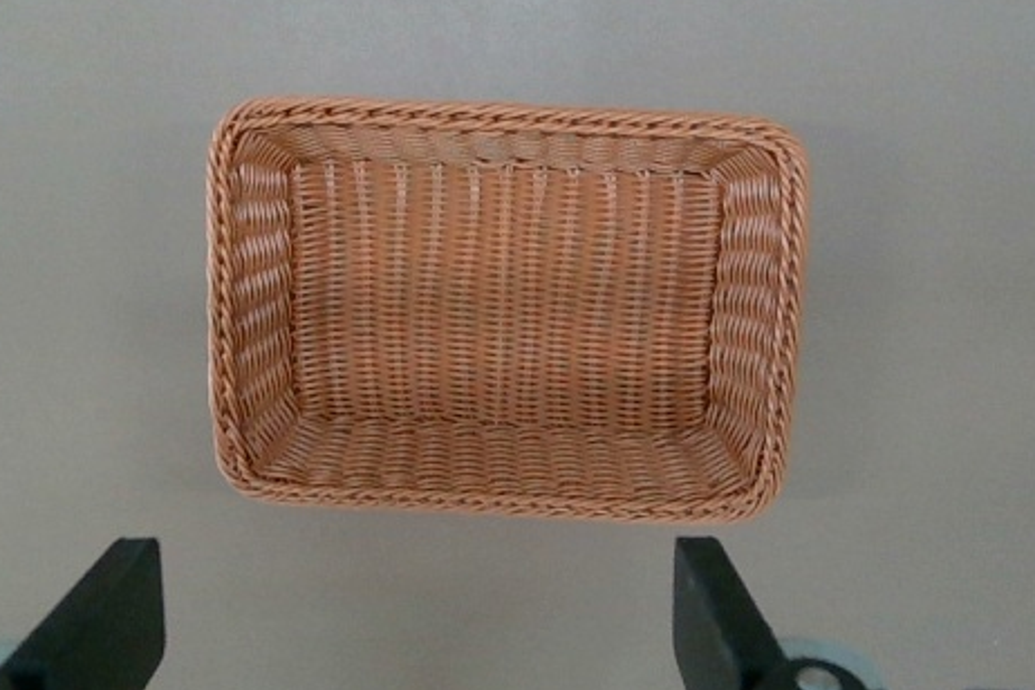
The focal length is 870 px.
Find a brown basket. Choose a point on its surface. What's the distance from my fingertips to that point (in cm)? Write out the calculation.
Where the fingertips would meet: pixel (420, 557), depth: about 16.4 cm
Brown basket: pixel (485, 308), depth: about 56.0 cm
Forward = object depth - fingertip depth = 56.0 - 16.4 = 39.6 cm
Right of the fingertips: about 1.7 cm
Down from the fingertips: about -1.2 cm
Total distance = sqrt(forward^2 + right^2 + down^2) = sqrt(39.6^2 + 1.7^2 + (-1.2)^2) = 39.7 cm
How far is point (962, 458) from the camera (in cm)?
57.4
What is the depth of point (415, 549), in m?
0.59
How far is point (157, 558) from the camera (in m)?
0.16
